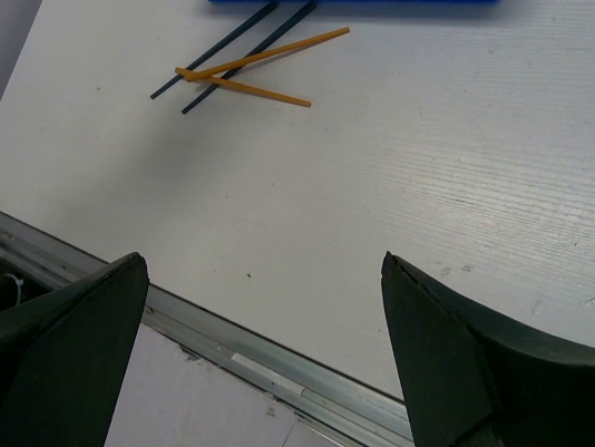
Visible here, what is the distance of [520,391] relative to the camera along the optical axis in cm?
6.7

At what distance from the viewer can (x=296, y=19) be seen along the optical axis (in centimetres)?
45.2

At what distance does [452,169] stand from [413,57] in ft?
0.369

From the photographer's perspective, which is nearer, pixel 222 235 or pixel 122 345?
pixel 122 345

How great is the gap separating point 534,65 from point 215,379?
0.372 metres

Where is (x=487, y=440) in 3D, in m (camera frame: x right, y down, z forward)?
(0.033, 0.038, 0.077)

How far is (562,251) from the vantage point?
0.987 feet

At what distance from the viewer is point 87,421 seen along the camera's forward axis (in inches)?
4.11

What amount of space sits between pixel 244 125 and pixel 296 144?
0.070m

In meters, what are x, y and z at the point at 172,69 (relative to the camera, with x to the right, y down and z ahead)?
(-0.154, -0.188, 0.525)

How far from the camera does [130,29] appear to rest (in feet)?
1.914

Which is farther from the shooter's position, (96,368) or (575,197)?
(575,197)

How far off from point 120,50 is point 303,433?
0.528 meters

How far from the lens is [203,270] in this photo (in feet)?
1.426

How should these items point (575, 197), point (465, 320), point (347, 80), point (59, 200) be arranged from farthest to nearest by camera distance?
point (59, 200) > point (347, 80) > point (575, 197) > point (465, 320)

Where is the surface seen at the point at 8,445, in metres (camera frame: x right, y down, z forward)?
(-0.050, 0.039, 0.074)

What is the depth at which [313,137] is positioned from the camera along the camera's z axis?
1.352 feet

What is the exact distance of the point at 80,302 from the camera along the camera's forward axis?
9.9 cm

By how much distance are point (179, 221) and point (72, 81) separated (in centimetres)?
32.7

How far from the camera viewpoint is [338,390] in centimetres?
35.0

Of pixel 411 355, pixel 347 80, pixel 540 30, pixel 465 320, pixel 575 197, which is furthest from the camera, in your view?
pixel 347 80

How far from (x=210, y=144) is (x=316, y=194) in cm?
14.7
